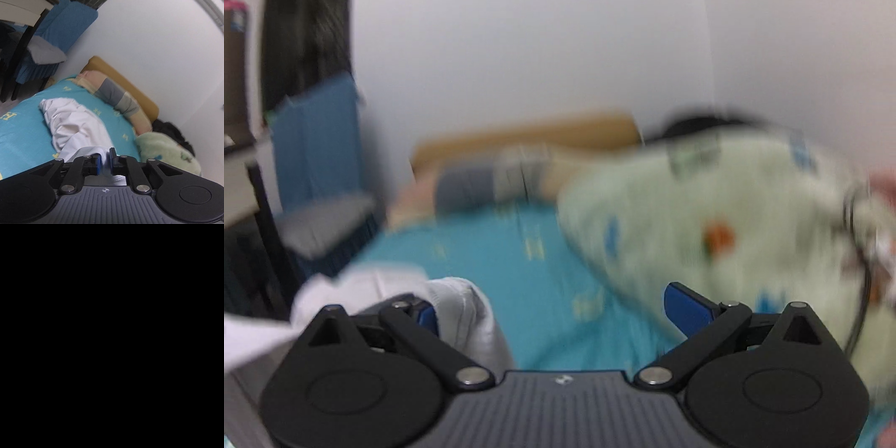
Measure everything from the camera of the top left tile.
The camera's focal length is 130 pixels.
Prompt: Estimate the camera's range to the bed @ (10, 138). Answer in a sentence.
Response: Along the camera's viewing axis, the bed @ (10, 138) is 9.8 inches out.

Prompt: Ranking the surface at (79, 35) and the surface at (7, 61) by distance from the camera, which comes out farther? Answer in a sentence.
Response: In terms of distance to the camera, between the surface at (79, 35) and the surface at (7, 61) the larger belongs to the surface at (79, 35).

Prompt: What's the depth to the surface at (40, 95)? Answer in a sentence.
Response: From where the picture was taken, the surface at (40, 95) is about 18.7 inches away.

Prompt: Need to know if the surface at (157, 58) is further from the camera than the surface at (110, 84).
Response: yes

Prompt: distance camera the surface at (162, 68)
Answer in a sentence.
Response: Along the camera's viewing axis, the surface at (162, 68) is 44.8 inches out.

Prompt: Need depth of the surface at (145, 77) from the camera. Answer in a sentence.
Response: The distance from the camera to the surface at (145, 77) is 46.7 inches.

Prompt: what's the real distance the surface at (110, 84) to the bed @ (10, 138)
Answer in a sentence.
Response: The surface at (110, 84) and the bed @ (10, 138) are 28.2 inches apart.

